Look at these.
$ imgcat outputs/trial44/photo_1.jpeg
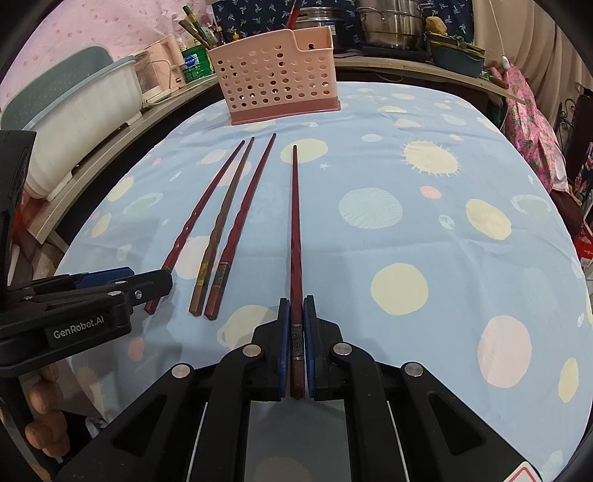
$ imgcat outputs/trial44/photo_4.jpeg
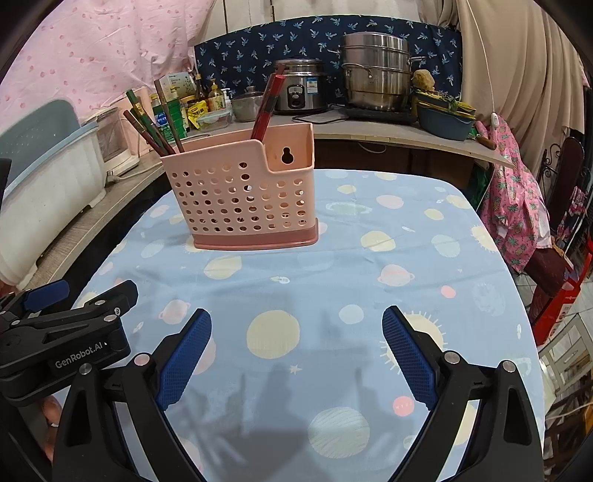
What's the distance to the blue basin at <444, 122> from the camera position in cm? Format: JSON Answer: {"estimate_cm": 57.0}
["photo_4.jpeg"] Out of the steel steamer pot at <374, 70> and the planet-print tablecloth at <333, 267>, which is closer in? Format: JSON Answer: {"estimate": "planet-print tablecloth"}
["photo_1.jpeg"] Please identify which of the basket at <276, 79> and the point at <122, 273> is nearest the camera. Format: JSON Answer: {"estimate": "point at <122, 273>"}
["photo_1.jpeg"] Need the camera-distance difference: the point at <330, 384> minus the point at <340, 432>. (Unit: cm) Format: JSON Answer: {"estimate_cm": -2.2}
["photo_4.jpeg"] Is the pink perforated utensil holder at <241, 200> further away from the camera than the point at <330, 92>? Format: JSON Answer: {"estimate": false}
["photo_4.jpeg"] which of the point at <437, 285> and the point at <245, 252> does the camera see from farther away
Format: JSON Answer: {"estimate": "point at <245, 252>"}
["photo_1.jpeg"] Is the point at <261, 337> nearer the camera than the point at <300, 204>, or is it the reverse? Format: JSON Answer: {"estimate": "point at <261, 337>"}
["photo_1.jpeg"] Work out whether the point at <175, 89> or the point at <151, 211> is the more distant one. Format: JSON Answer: {"estimate": "point at <175, 89>"}
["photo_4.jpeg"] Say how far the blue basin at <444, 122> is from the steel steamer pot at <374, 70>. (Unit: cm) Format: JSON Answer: {"estimate_cm": 30.1}
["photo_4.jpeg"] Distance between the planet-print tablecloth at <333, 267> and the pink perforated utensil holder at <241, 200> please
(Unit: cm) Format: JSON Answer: {"estimate_cm": 13.4}
